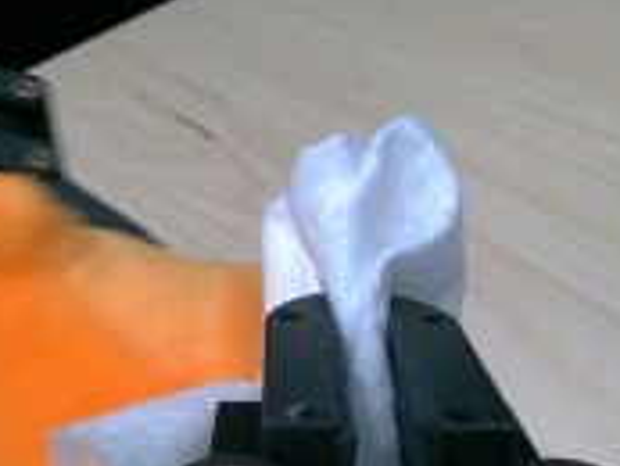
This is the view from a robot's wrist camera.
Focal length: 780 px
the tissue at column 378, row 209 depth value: 13.2 centimetres.
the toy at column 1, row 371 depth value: 10.7 centimetres.
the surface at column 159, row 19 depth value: 55.8 centimetres.
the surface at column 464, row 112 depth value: 37.6 centimetres.
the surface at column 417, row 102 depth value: 39.3 centimetres.
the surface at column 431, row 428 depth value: 7.4 centimetres.
